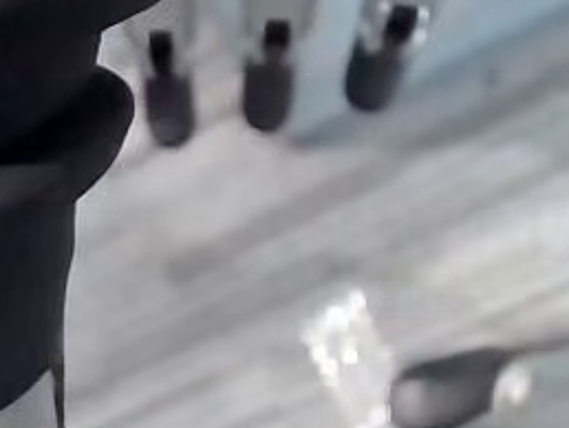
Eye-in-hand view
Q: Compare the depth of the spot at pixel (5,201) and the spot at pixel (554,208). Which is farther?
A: the spot at pixel (554,208)
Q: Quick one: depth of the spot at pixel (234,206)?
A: 59.4 centimetres
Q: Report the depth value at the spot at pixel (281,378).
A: 57.0 centimetres
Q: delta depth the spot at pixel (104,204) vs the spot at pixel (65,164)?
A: 56.3 centimetres
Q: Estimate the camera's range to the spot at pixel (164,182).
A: 61.3 centimetres
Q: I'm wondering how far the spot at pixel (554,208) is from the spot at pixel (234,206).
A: 25.9 centimetres
